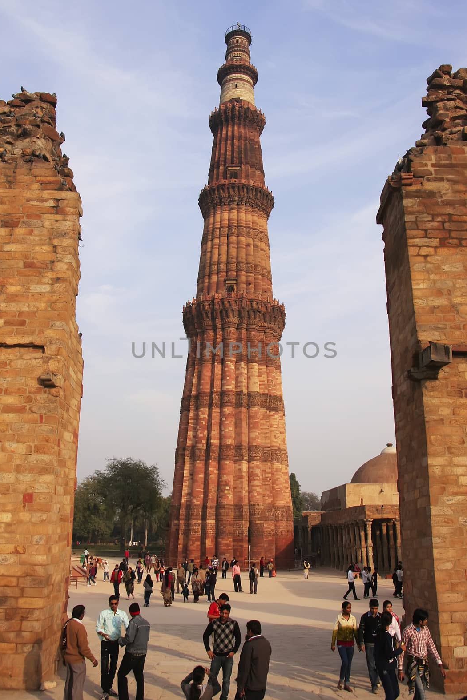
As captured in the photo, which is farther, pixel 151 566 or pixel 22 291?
pixel 151 566

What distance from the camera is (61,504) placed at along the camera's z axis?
8.07 m

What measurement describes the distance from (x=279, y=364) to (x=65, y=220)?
84.3 feet

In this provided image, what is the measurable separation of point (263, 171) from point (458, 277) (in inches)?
1256

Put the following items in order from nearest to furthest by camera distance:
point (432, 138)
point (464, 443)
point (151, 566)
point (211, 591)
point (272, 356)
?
point (464, 443)
point (432, 138)
point (211, 591)
point (151, 566)
point (272, 356)

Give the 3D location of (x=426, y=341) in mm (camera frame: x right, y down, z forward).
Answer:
(2631, -112, 8122)

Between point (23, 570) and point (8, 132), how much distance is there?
252 inches

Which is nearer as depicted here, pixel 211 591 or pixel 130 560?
pixel 211 591

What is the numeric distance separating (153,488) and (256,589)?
29.3m

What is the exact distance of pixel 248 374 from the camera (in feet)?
106

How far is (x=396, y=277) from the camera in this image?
9.39 m

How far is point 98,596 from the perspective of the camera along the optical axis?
18130 mm

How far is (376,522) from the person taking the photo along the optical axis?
85.3 ft

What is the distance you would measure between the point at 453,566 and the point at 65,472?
5267 millimetres

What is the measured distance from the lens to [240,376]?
31881 millimetres

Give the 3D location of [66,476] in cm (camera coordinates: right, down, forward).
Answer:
(-238, 180, 849)

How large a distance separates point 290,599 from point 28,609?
467 inches

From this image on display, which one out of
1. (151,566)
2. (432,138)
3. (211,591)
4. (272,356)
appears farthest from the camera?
(272,356)

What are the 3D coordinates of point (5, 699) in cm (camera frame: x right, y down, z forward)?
(-252, 385, 658)

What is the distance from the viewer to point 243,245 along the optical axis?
35572mm

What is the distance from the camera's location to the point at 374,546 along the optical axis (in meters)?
26.9

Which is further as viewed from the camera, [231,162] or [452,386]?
[231,162]

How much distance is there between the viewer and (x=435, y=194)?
29.0 ft
